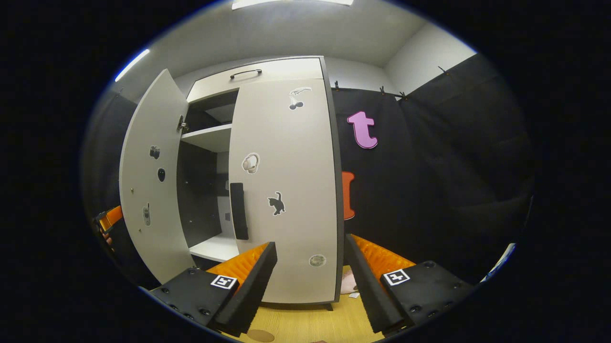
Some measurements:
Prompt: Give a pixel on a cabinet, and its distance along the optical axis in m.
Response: (281,69), 0.378 metres

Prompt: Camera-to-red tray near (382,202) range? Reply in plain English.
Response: The camera can't see the red tray from here.

